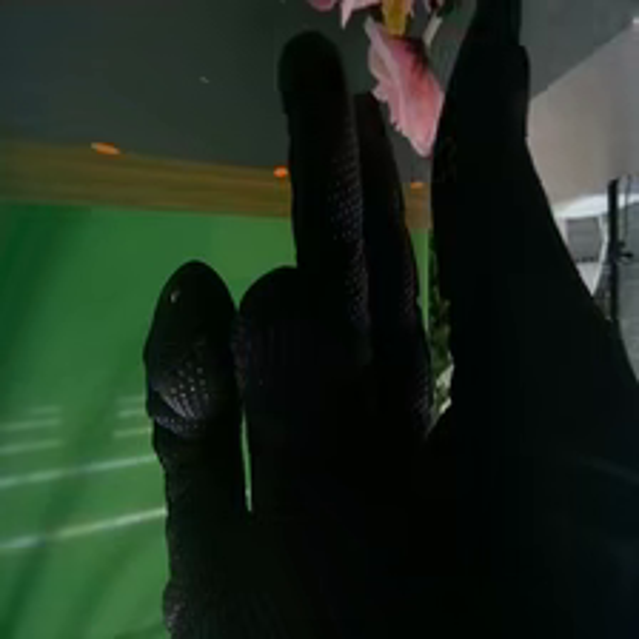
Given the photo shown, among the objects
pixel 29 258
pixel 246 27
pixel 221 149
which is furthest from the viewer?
pixel 29 258

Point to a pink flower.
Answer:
(406, 89)

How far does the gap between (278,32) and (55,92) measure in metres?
0.147

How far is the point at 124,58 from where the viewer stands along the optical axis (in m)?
0.180

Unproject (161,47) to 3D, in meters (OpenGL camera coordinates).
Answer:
(-0.088, 0.083, -0.175)

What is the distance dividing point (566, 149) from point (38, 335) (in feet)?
1.904

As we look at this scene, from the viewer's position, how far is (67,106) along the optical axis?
212 mm

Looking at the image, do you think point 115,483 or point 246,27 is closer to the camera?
point 246,27

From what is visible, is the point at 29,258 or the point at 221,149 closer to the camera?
the point at 221,149

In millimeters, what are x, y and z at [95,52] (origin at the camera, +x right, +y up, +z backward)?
(-124, 82, -175)

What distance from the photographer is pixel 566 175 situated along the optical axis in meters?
0.366

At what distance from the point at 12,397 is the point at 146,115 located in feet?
0.999

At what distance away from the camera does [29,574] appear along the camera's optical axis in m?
0.389

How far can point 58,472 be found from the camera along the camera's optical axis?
15.44 inches

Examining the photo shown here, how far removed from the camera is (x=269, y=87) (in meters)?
0.208

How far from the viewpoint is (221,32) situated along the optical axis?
0.169 meters

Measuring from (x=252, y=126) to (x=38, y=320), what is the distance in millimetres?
317

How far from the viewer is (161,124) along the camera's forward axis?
0.235 meters
